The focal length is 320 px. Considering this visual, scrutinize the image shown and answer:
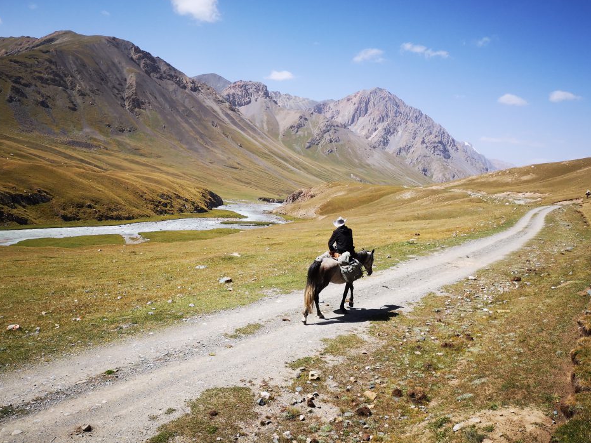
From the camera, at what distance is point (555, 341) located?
12.4 metres

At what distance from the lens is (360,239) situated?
48.6 meters

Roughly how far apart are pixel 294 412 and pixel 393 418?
296 centimetres

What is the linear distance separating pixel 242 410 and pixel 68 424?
502cm

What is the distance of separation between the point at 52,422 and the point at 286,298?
44.4 ft

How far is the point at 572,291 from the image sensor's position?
17.7 meters

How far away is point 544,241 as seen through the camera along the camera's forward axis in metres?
36.1

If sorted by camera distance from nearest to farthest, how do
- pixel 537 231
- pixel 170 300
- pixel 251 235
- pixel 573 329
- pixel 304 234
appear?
pixel 573 329 < pixel 170 300 < pixel 537 231 < pixel 304 234 < pixel 251 235

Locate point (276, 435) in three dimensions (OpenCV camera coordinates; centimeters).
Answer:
(-54, 603, 907)

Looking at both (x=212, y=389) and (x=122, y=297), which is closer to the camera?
(x=212, y=389)

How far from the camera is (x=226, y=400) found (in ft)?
34.2

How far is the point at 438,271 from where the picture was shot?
2676 cm

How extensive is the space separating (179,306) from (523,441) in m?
17.2

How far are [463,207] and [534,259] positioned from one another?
5233 centimetres

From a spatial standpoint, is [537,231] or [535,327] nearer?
[535,327]

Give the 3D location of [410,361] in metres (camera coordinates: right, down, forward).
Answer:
(4.60, 5.63, 13.07)

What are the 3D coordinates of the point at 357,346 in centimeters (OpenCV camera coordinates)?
(273, 553, 1432)

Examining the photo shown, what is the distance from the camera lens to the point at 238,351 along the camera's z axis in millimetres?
13943

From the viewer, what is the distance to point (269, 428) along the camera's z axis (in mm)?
9352

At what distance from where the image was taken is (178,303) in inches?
797

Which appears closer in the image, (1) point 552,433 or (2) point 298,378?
(1) point 552,433

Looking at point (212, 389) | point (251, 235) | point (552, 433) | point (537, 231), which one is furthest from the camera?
point (251, 235)

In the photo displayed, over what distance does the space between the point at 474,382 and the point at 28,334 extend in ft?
65.0
